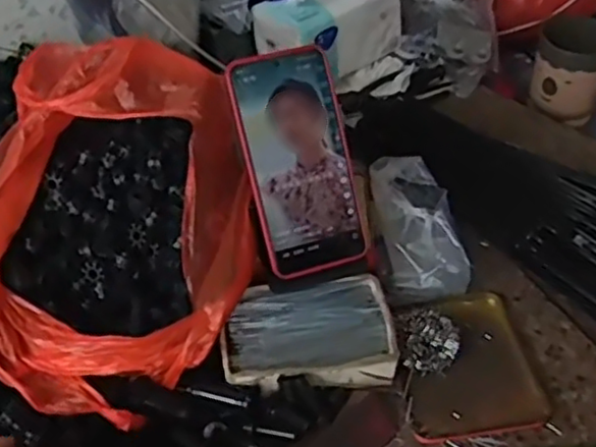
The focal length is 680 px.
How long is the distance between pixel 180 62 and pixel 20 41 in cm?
30.6

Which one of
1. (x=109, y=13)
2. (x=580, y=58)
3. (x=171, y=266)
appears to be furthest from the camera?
(x=580, y=58)

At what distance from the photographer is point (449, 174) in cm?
61.9

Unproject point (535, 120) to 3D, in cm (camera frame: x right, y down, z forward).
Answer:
(26.3, -11.4, 76.0)

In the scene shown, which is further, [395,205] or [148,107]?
[395,205]

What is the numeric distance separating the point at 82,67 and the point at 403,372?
343mm

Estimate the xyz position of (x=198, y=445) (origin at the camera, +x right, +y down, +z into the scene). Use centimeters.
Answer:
(-6.9, 15.4, 47.3)

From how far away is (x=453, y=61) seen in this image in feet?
2.656

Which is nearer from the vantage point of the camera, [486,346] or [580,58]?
[486,346]

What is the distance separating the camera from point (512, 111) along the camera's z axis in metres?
0.773

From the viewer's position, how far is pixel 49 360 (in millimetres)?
469

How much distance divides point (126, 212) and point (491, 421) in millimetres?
318

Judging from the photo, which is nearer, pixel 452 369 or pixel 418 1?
pixel 452 369

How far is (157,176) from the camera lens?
1.792 feet

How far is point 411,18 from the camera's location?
815mm

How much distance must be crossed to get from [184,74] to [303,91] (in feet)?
0.306

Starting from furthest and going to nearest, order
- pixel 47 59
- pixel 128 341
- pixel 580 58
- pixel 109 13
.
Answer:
pixel 580 58, pixel 109 13, pixel 47 59, pixel 128 341

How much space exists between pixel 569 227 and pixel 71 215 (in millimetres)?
412

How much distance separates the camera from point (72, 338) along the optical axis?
46.2 centimetres

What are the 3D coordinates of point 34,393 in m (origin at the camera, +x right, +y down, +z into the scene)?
(-0.179, 0.116, 0.462)

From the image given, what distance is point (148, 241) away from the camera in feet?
1.749

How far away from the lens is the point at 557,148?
0.729 meters

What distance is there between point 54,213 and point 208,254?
0.438 ft
